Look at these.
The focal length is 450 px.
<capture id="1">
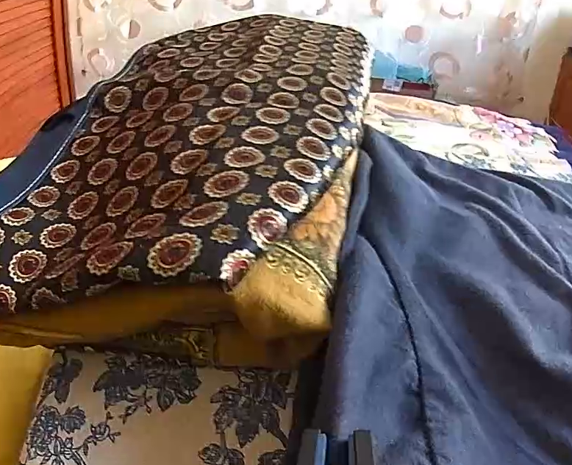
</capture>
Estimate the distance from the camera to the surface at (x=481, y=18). 180.0 cm
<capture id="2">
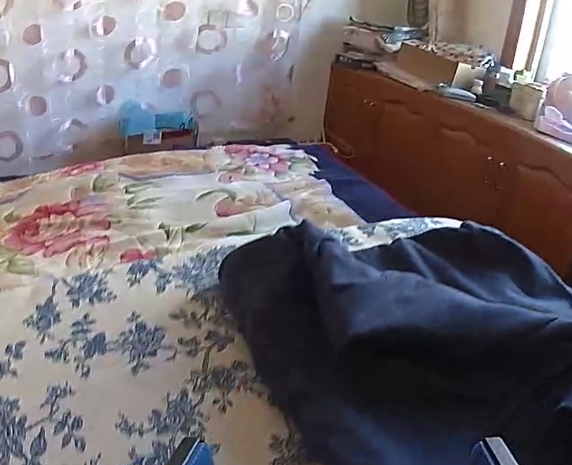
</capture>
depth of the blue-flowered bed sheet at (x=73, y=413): 21.8 cm
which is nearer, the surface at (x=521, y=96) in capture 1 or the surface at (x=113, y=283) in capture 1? The surface at (x=113, y=283) in capture 1
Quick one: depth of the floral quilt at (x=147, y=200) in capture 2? 108.4 cm
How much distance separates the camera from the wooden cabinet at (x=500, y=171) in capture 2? 141.8 cm
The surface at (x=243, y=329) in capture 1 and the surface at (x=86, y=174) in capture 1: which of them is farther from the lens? The surface at (x=86, y=174) in capture 1
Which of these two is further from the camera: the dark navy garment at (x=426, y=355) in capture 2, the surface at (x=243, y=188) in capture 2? The surface at (x=243, y=188) in capture 2
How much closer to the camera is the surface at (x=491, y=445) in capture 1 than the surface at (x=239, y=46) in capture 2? 182.6 cm
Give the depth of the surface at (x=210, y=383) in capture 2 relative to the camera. 24.8 cm
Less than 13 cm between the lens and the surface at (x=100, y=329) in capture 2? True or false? False
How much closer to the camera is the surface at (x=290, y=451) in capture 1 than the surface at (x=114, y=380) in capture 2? 10.1 cm
